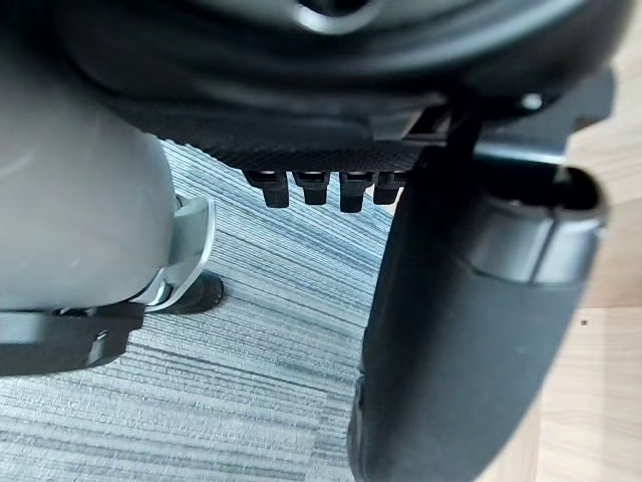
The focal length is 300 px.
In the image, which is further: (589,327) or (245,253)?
(589,327)

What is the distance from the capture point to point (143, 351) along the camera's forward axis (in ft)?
1.229

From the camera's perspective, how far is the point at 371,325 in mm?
76

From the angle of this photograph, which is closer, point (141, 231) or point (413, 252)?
point (413, 252)

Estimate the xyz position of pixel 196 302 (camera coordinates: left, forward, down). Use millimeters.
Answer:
(180, 390, 62)

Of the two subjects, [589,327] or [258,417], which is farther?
[589,327]

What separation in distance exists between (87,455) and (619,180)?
2.159 feet

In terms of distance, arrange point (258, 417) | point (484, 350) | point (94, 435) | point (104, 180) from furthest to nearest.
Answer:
point (258, 417) > point (94, 435) > point (104, 180) > point (484, 350)

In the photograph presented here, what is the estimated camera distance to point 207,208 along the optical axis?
6.39 inches

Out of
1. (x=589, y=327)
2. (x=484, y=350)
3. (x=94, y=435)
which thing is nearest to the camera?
(x=484, y=350)

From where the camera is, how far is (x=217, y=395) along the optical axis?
16.04 inches

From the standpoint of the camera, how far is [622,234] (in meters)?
0.374

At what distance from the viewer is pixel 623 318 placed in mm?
528

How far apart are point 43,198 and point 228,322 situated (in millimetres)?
387

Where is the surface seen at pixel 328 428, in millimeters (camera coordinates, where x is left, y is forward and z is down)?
(9, 477, 276)

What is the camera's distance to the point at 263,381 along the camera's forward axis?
0.440m

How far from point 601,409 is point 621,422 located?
0.111 ft

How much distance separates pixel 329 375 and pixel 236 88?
1.633ft

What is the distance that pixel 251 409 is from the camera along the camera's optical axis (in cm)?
42.5

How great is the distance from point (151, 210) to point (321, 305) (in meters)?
0.410

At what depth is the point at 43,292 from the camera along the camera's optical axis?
87 millimetres

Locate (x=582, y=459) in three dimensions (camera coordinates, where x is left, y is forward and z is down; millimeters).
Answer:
(-426, 503, 351)

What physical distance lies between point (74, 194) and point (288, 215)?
429mm
